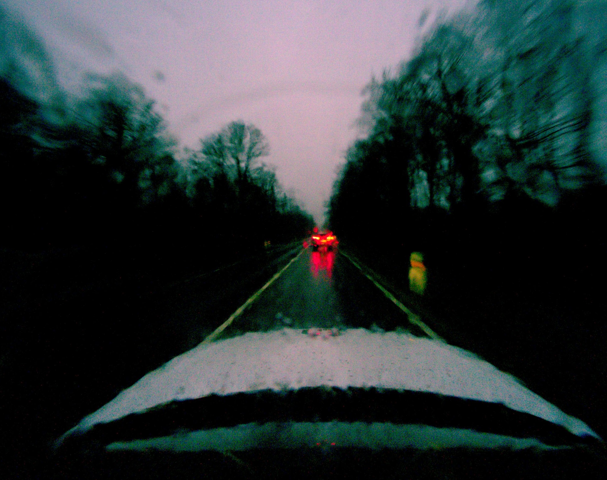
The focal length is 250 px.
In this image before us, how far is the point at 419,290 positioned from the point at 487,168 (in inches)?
523

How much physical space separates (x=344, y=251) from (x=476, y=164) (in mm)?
10845

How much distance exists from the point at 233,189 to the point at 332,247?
55.2 feet

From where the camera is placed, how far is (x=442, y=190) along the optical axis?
25.2 metres

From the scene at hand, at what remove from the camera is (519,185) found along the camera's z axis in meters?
11.9

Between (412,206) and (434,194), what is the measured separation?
10.2 ft

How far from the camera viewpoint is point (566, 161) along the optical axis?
10031mm

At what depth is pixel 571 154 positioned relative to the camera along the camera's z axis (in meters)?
10.1

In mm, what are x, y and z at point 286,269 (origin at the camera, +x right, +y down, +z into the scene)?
(-759, 1311, 11308)

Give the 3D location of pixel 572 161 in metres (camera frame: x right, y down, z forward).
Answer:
(11.29, -3.25, 9.86)

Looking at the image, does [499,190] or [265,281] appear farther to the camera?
[499,190]

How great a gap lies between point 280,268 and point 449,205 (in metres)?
13.1

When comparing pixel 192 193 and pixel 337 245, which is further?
pixel 192 193

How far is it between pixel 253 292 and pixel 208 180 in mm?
28881

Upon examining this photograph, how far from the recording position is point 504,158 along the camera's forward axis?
33.6 feet

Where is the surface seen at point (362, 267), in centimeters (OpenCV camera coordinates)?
(259, 121, 1090)

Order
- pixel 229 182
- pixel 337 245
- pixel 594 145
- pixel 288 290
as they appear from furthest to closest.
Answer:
pixel 229 182
pixel 337 245
pixel 594 145
pixel 288 290

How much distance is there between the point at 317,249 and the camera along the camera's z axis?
2250 centimetres

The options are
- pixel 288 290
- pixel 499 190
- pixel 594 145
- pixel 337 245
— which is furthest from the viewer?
pixel 337 245

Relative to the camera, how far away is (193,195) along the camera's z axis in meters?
27.9

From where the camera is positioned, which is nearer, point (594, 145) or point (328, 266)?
point (594, 145)

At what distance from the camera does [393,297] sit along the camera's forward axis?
6.33 meters

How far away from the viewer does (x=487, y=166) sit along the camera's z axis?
13229 mm
